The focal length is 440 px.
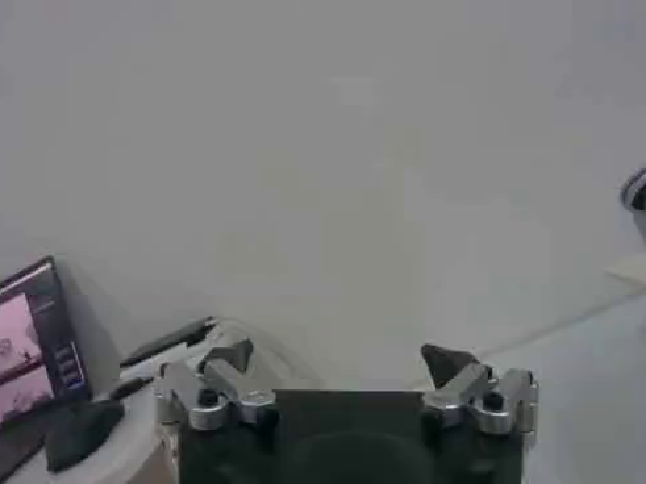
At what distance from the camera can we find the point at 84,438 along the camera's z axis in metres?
0.46

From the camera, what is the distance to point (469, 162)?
620mm

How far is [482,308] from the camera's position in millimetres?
663

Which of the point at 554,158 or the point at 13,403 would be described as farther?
the point at 13,403

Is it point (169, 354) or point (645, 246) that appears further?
point (169, 354)

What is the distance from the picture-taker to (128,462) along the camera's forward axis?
1.329 ft

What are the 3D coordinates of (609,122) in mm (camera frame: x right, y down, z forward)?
(383, -159, 581)

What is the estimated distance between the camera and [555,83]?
58.0cm

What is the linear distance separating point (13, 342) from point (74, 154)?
346 millimetres

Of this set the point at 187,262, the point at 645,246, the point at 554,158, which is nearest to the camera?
the point at 645,246

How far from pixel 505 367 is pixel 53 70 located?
0.83 meters

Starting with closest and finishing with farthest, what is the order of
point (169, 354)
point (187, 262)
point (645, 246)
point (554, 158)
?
point (645, 246) < point (554, 158) < point (169, 354) < point (187, 262)

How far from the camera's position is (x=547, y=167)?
605 mm

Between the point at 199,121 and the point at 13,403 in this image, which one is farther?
the point at 13,403

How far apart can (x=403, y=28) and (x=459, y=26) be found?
0.245 ft

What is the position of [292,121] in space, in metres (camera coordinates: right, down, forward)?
(-0.045, -0.179, 0.644)

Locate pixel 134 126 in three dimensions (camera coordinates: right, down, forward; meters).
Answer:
(-0.299, -0.183, 0.683)

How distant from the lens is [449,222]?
64.3cm

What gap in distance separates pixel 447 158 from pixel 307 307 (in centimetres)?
31.5

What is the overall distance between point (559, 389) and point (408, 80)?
1.467ft

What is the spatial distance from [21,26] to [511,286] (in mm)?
859

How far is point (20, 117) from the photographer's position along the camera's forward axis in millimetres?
708

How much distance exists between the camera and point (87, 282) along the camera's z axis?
0.75 meters
